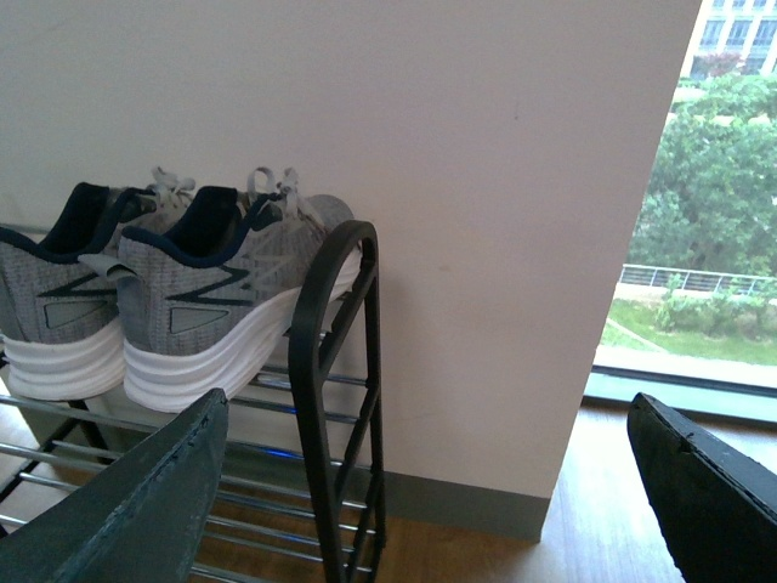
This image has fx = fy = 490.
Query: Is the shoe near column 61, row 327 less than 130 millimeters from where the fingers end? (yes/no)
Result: No.
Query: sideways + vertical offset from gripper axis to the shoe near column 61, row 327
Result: Left by 209 millimeters; down by 93 millimeters.
